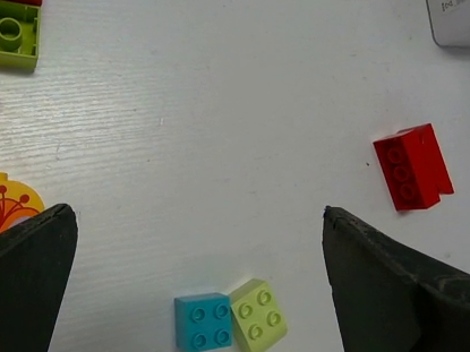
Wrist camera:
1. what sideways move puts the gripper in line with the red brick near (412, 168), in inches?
6.5 in to the right
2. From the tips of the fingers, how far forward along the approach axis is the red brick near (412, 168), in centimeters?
14.4 cm
